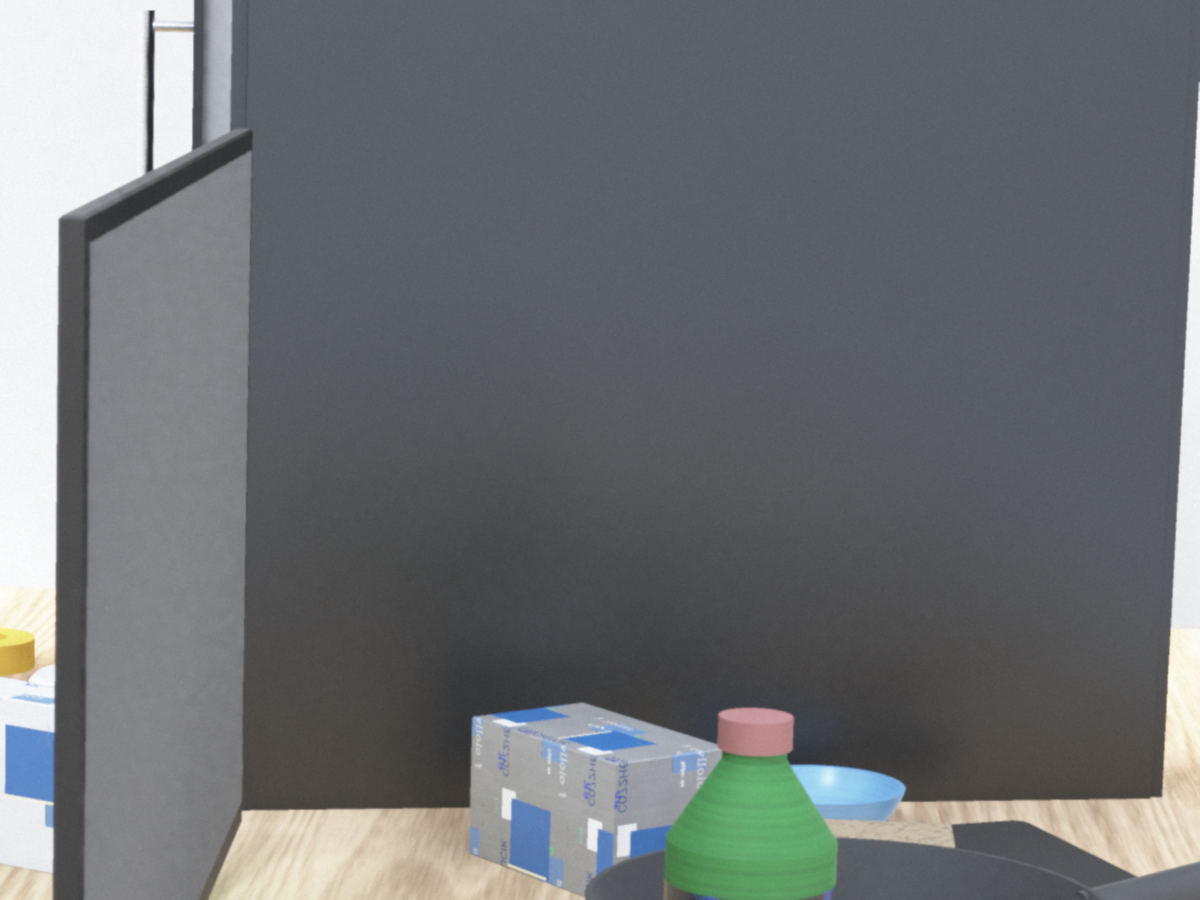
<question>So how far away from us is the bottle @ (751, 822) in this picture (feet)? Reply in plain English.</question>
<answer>Relative to the camera, the bottle @ (751, 822) sits at a depth of 4.7 ft.</answer>
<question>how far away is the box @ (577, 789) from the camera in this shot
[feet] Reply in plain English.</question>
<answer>The distance between the lens and the box @ (577, 789) is 5.9 ft.</answer>
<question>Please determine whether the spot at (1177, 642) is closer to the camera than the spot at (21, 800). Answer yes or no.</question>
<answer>no</answer>
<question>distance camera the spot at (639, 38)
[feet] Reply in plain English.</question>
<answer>Looking through the camera, the spot at (639, 38) is about 6.3 ft away.</answer>
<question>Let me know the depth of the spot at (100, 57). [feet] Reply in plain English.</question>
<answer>The spot at (100, 57) is at a depth of 22.5 ft.</answer>
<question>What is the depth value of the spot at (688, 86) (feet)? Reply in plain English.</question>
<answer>The spot at (688, 86) is at a depth of 6.4 ft.</answer>
